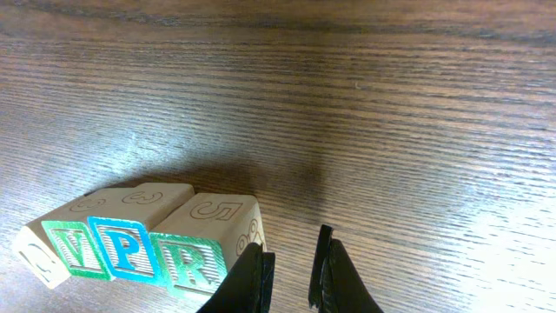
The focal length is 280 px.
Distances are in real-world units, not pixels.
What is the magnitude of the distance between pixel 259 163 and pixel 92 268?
8.6cm

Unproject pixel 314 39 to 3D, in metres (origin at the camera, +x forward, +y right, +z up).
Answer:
(0.087, 0.012, 0.036)

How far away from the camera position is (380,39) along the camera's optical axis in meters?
0.081

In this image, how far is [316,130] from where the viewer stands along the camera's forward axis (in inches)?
3.83

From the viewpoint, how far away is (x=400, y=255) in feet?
0.340

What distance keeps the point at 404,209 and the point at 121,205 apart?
4.34 inches

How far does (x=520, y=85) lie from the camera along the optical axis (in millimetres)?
74

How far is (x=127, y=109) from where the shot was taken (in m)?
0.123

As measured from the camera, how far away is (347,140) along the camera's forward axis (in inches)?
3.74

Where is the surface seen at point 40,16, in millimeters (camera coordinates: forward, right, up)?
(121, -102, 60)

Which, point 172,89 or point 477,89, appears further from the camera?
point 172,89

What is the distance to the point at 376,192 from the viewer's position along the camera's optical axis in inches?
3.86

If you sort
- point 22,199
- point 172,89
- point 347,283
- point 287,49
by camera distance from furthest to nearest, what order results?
point 22,199 → point 172,89 → point 287,49 → point 347,283

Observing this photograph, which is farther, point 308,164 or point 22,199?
point 22,199

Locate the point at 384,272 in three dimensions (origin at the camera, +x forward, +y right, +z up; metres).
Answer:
(0.109, 0.042, -0.045)

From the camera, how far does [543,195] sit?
0.081 m

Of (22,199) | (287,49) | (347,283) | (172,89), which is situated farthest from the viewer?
(22,199)

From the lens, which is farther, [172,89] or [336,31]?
[172,89]

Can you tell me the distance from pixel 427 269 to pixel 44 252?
0.163 metres

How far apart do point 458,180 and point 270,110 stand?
65 mm

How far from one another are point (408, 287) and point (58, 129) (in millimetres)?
179

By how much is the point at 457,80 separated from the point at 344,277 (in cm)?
6.2

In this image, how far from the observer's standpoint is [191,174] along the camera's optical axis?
0.406 feet
